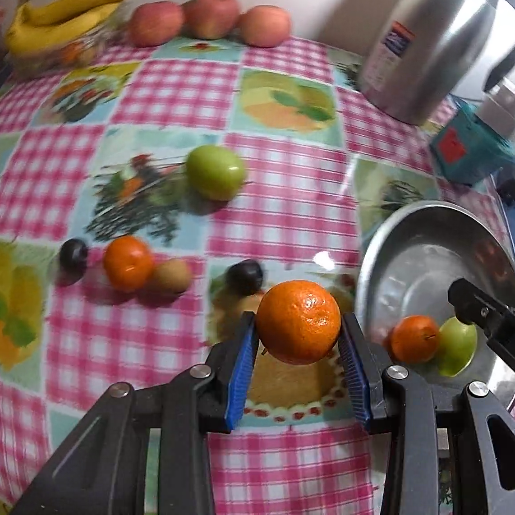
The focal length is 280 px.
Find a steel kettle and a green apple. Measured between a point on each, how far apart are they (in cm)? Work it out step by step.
Steel kettle: at (434, 35), depth ≈ 21.0 cm
Green apple: at (216, 173), depth ≈ 18.1 cm
Gap in the image plane ≈ 27.6 cm
Depth gap = 21.0 - 18.1 = 2.9 cm
Distance = sqrt(gap in the image plane^2 + depth gap^2) = sqrt(27.6^2 + 2.9^2) = 27.8 cm
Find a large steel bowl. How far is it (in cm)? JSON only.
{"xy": [429, 245], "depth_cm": 24.9}
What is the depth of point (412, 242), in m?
0.240
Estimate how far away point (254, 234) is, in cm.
20.6
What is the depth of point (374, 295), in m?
0.209
